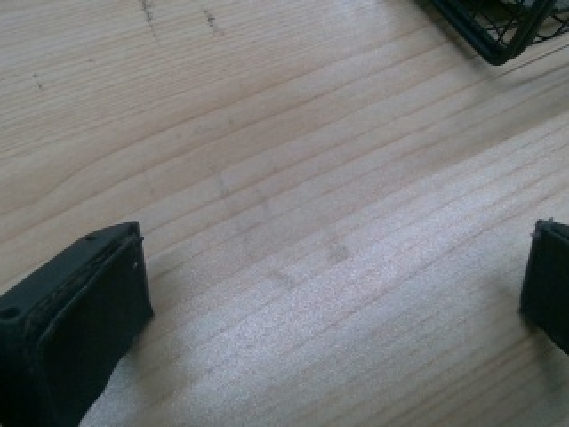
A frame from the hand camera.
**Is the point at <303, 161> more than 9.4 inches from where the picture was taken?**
Nope.

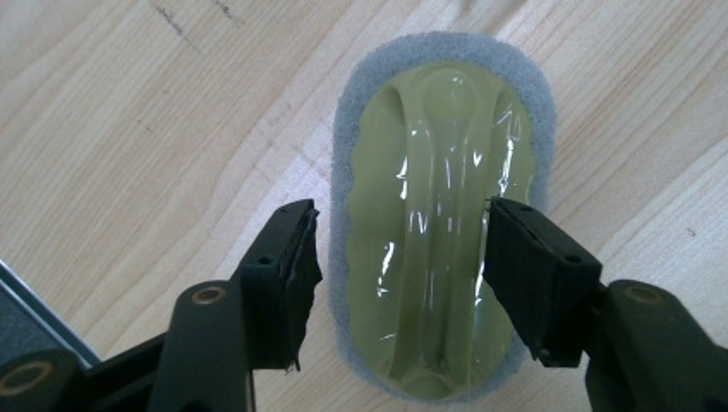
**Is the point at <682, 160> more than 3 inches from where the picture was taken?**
Yep.

